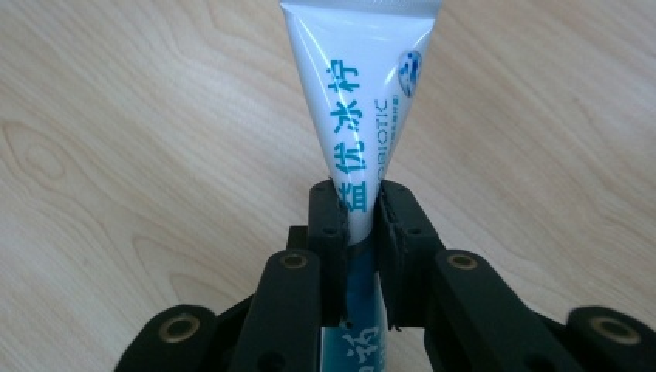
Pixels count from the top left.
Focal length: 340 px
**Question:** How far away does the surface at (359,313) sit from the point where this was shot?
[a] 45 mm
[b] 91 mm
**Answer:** b

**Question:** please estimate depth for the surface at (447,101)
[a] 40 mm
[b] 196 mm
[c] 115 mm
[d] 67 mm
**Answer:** b

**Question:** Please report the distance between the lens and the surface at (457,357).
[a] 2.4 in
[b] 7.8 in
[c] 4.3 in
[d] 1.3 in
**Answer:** a

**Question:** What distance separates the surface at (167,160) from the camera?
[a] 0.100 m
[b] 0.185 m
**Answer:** b

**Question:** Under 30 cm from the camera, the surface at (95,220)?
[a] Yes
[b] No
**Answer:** a

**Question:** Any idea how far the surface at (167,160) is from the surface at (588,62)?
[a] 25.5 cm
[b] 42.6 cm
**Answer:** a

